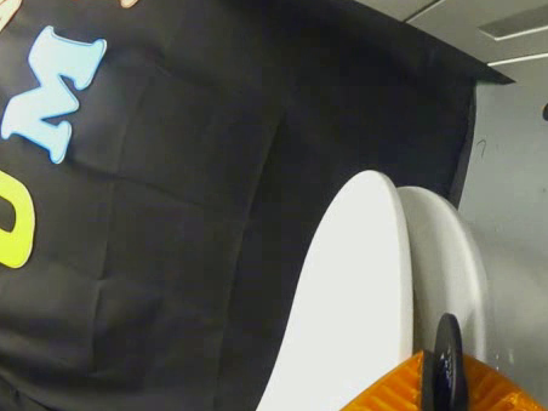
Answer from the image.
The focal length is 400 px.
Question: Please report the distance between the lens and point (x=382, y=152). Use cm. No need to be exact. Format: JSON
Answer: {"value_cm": 98}

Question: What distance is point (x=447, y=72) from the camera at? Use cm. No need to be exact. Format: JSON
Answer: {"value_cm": 99}

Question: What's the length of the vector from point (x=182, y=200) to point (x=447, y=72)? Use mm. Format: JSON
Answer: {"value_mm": 817}

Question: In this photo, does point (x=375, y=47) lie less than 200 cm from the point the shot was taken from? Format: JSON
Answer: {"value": true}

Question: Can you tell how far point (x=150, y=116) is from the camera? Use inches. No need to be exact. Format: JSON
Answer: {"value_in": 37}

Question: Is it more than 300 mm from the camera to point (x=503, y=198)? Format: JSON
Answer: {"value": true}

